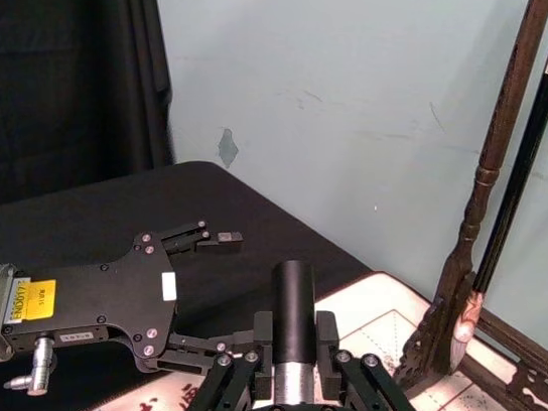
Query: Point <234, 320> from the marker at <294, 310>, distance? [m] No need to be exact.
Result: Roughly 0.26 m
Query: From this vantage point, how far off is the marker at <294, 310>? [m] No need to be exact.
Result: Roughly 0.16 m
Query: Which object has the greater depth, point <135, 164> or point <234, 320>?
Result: Point <135, 164>
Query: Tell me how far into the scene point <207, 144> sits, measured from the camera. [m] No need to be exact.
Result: Roughly 0.78 m
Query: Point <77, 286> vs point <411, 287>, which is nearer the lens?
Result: Point <77, 286>
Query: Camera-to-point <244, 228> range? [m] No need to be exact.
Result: Roughly 0.56 m
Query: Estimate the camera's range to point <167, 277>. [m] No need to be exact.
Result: Roughly 0.26 m
